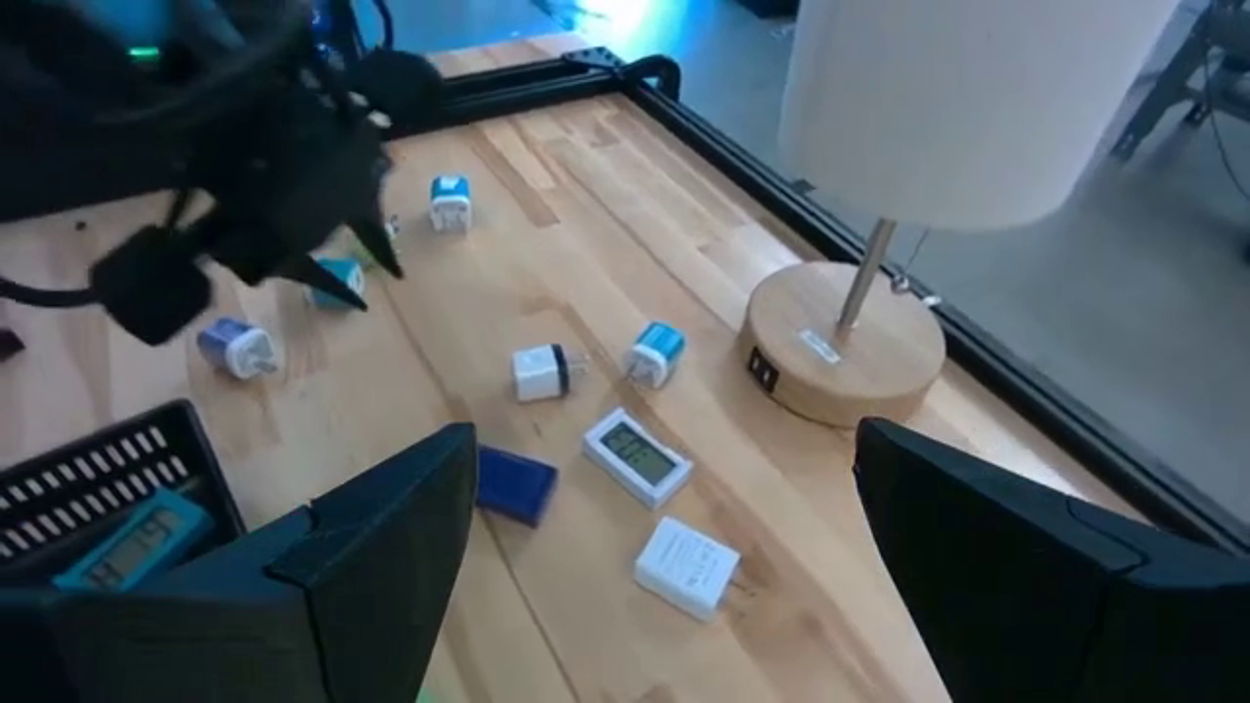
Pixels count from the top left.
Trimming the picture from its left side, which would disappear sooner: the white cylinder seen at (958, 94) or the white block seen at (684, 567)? the white block
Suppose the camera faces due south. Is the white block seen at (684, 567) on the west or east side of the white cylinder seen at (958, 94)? east
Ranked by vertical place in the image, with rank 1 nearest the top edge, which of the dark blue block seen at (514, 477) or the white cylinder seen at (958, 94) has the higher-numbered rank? the dark blue block
